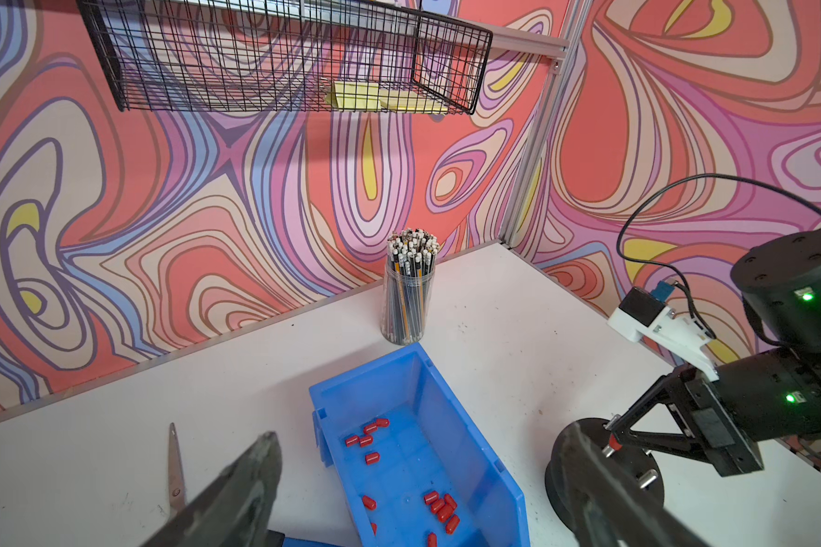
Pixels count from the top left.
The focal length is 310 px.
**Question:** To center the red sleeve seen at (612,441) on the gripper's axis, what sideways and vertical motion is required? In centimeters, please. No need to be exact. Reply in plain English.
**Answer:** In gripper coordinates, pointing the fingers straight at the red sleeve seen at (612,441) calls for a shift of 22cm right and 22cm down.

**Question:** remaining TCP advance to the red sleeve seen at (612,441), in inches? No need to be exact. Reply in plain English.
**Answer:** The forward distance from the fingertips along the tool axis to the red sleeve seen at (612,441) is 7in.

